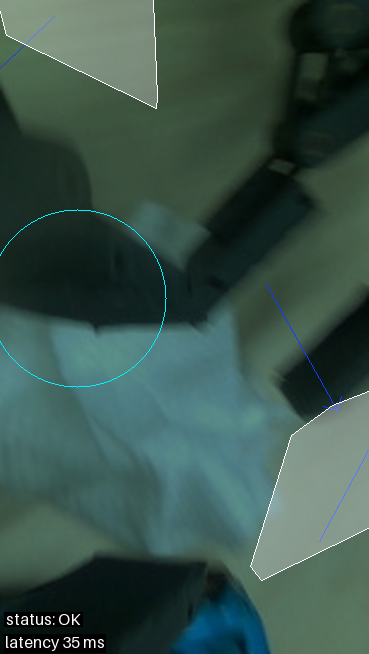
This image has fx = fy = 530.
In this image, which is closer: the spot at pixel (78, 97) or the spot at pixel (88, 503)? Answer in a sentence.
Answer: Looking at the spot at pixel (78, 97) and the spot at pixel (88, 503), what sits nearer the lens is the spot at pixel (88, 503).
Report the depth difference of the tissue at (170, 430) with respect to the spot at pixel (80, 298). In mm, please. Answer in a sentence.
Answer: Depth-wise, the tissue at (170, 430) exceeds the spot at pixel (80, 298) by 52 mm.
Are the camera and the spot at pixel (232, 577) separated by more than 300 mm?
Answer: No.
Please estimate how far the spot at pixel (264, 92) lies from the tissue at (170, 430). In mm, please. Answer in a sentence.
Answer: Taking depth into account, the spot at pixel (264, 92) and the tissue at (170, 430) are 161 mm apart.
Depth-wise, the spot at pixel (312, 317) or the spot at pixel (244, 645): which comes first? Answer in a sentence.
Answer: Looking at the spot at pixel (312, 317) and the spot at pixel (244, 645), the camera sits closer to the spot at pixel (244, 645).
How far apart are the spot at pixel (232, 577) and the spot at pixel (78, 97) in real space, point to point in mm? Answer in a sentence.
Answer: distance from the spot at pixel (232, 577) to the spot at pixel (78, 97) is roughly 160 mm
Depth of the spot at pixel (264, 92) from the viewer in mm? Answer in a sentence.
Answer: The z-distance from the camera to the spot at pixel (264, 92) is 228 mm.
